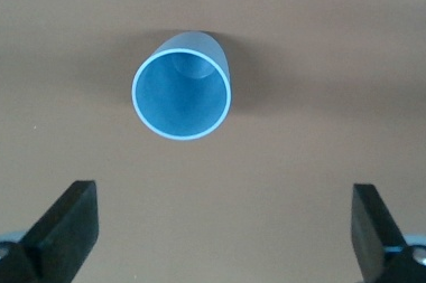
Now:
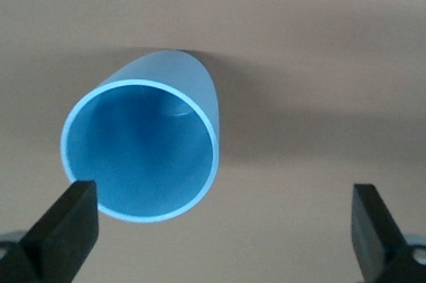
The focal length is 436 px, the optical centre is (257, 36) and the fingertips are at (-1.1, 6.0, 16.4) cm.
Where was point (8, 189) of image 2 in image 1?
[80, 132]
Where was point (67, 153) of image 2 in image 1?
[136, 100]
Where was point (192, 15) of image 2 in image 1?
[210, 6]
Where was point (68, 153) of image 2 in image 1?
[137, 100]
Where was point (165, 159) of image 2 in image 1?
[191, 105]
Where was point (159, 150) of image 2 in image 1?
[188, 99]
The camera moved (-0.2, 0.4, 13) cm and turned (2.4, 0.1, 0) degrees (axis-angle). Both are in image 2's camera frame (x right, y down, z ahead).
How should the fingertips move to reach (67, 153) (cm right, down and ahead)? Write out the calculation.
Match in image 1: (136, 100)
Lens distortion: small
With the camera's turn undone = (136, 100) rotated by (-2.4, -0.1, 0) degrees = (134, 119)
Disparity in x = 134 - 67 = 67 px
Pixels from centre = 134 - 257 = -123 px
Depth = (focal length * move right - pixels from centre * move ahead) / disparity = (436 * (-0.2) - (-123) * 13) / 67 = (-87.2 - (-1599)) / 67 = 1511.8 / 67 = 22.6 cm
Right of the camera = (x - centre x) * depth / focal length = (67 - 257) * 22.6 / 436 = -9.8 cm
Down from the camera = (y - centre y) * depth / focal length = (153 - 36) * 22.6 / 436 = 6.1 cm
Offset = (right, down, depth) - fingertips = (-9.8, 6.1, 22.6) - (-1.1, 6.0, 16.4) = (-8.7, 0.1, 6.2) cm
Between the fingers? no
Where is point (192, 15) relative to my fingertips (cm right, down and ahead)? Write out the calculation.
Match in image 1: (210, 6)
Lens distortion: small, but there's too little parallax to triangulate reliably
Depth ≈ 30.8 cm
Right of the camera = (x - centre x) * depth / focal length = (192 - 257) * 30.8 / 436 = -4.6 cm
Down from the camera = (y - centre y) * depth / focal length = (15 - 36) * 30.8 / 436 = -1.5 cm
Offset = (right, down, depth) - fingertips = (-4.6, -1.5, 30.8) - (-1.1, 6.0, 16.4) = (-3.5, -7.5, 14.4) cm
Between the fingers? no
